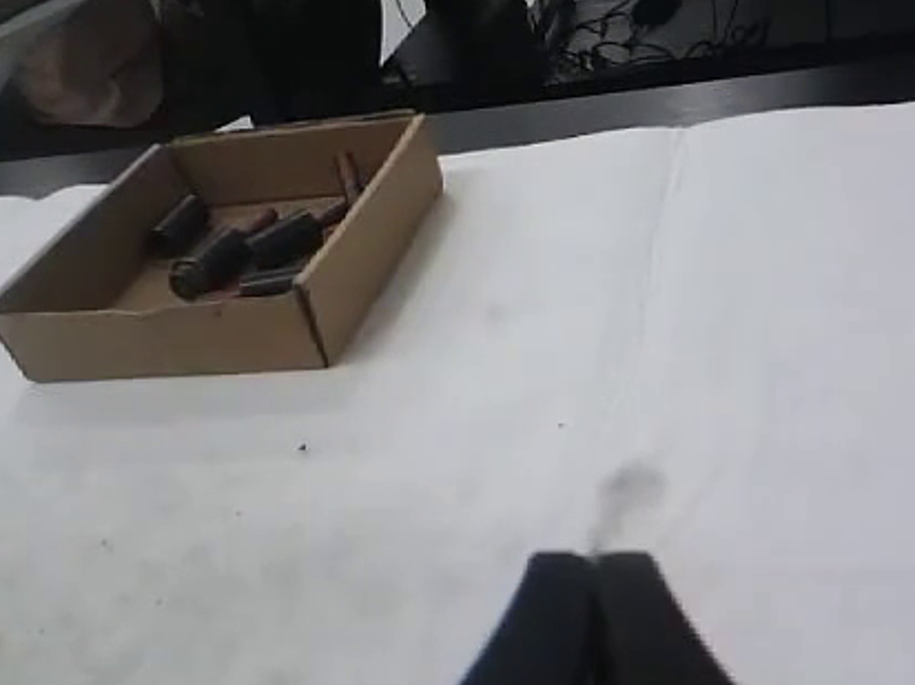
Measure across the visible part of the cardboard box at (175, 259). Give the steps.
Actual size ≈ 17.6 cm
Edge pixels: (15, 277), (416, 234)
Apparent size = √((416 − 15)² + (277 − 234)²) = 403 px
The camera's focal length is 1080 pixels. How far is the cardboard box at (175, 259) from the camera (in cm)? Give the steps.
Depth = focal length × actual size / apparent size = 1080 × 17.6 / 403 = 47.2 cm
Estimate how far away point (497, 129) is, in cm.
60.9
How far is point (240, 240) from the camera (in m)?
0.521
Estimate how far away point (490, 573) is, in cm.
33.2
